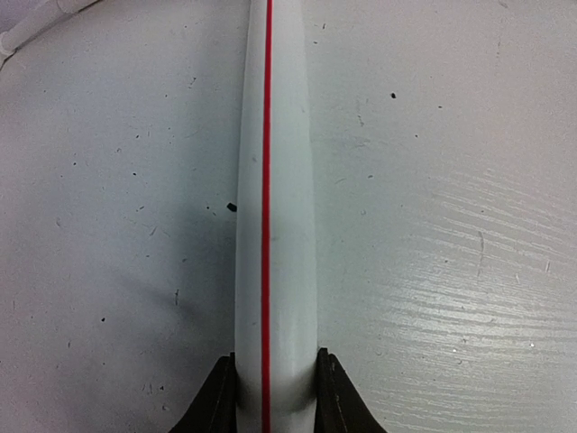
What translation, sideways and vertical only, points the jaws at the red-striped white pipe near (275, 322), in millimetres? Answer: 2 to the left; 18 up
